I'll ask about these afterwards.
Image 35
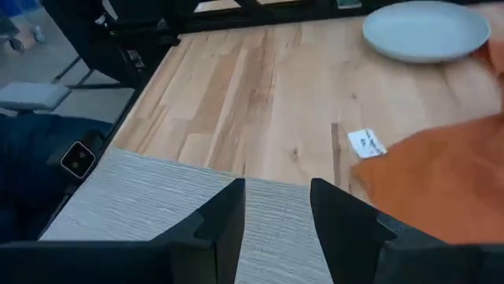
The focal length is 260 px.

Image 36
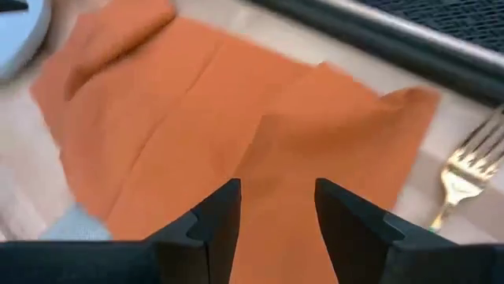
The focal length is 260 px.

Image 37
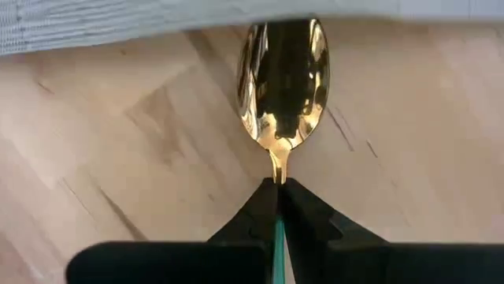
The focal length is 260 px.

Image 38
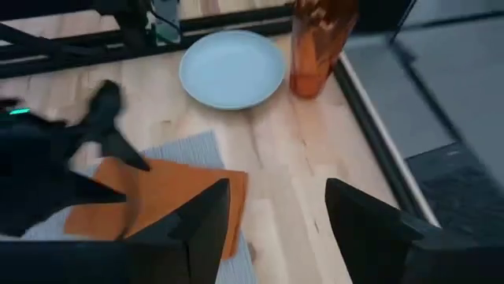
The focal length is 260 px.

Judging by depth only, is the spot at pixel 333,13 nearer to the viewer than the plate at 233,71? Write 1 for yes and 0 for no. 1
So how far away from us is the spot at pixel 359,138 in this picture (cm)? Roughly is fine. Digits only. 43
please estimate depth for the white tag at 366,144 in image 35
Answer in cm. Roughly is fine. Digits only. 34
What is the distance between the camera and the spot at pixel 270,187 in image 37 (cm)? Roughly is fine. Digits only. 9
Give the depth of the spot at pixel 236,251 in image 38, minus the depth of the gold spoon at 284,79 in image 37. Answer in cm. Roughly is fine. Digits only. 25
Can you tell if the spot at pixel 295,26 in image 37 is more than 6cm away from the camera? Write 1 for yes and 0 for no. 1
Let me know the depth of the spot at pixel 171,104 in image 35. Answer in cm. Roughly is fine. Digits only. 47
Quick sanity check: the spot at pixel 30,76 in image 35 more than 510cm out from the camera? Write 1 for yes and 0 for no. 0
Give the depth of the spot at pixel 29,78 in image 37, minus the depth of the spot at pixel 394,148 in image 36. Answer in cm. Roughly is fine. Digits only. -8
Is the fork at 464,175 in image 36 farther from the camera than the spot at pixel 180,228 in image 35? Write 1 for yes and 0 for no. 1
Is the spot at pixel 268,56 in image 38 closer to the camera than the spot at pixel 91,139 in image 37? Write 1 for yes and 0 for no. 0
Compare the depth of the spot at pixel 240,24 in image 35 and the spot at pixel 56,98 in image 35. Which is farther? spot at pixel 56,98 in image 35
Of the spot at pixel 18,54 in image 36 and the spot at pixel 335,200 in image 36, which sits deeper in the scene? spot at pixel 18,54 in image 36
